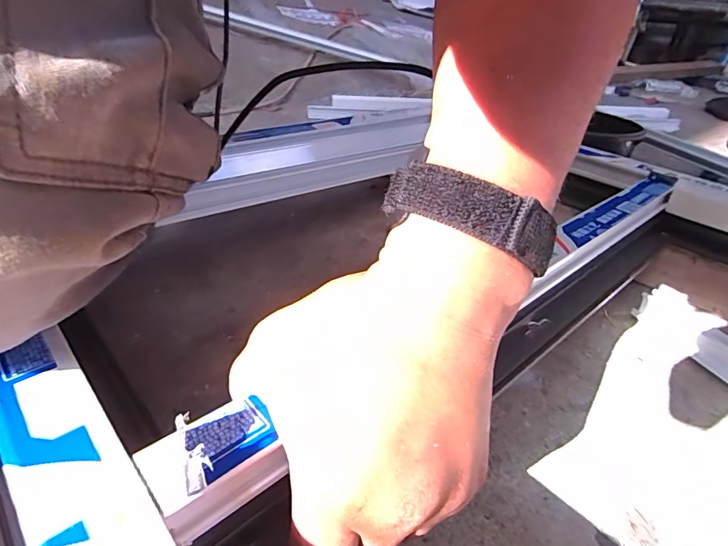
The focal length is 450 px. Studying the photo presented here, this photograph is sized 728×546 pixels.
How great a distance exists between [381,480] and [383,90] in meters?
1.281

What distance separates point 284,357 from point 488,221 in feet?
0.312

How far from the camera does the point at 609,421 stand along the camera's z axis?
0.504 metres

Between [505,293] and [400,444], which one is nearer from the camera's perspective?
[400,444]

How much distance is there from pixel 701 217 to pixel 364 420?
0.412 metres

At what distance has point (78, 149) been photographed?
149 millimetres

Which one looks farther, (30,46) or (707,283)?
(707,283)

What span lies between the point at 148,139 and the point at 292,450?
0.406ft

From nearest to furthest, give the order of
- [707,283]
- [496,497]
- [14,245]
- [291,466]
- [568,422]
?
[14,245] < [291,466] < [496,497] < [568,422] < [707,283]

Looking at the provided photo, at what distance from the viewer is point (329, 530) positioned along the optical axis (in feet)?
0.492

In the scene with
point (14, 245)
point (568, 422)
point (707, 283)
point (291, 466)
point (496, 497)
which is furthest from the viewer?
point (707, 283)

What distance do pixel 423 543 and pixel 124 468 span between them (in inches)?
6.10

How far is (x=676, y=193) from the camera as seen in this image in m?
0.421

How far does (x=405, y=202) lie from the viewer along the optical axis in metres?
0.173

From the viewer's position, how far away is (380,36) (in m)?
1.442

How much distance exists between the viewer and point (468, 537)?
23.4 centimetres

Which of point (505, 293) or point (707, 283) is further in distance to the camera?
point (707, 283)

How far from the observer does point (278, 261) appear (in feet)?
1.545

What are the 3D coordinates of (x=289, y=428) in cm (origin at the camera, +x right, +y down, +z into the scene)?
(-2.7, 5.7, 16.7)

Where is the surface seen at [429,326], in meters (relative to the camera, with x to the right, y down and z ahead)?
(0.024, 0.020, 0.162)

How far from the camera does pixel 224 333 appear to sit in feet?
1.212

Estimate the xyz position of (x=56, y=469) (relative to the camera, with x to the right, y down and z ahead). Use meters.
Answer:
(-0.102, 0.065, 0.155)

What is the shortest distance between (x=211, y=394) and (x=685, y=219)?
44.4 centimetres
